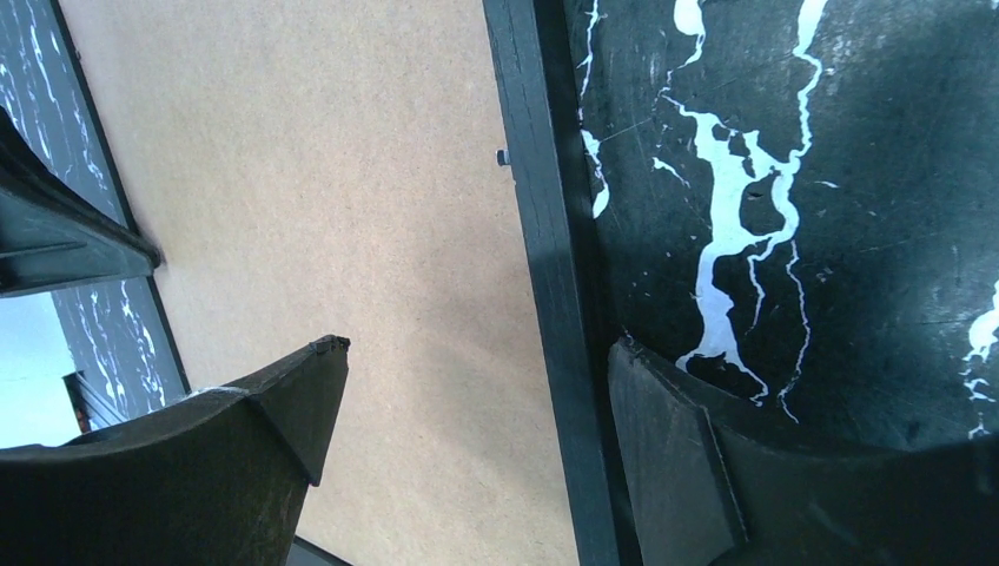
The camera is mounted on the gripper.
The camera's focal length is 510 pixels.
measured fingertip distance to the board at (x=295, y=177): 4.6 in
